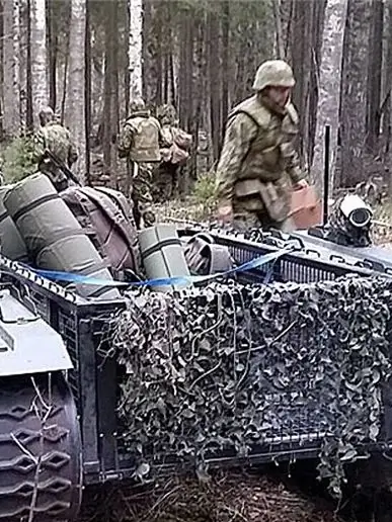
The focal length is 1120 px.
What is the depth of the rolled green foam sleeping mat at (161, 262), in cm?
497.3
